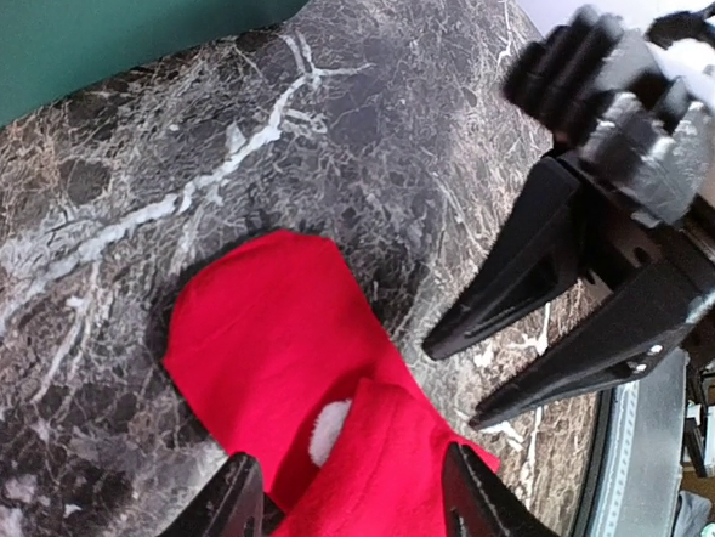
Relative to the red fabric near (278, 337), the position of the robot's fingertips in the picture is lower.
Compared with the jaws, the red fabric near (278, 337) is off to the left.
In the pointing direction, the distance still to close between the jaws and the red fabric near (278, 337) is 5.2cm.
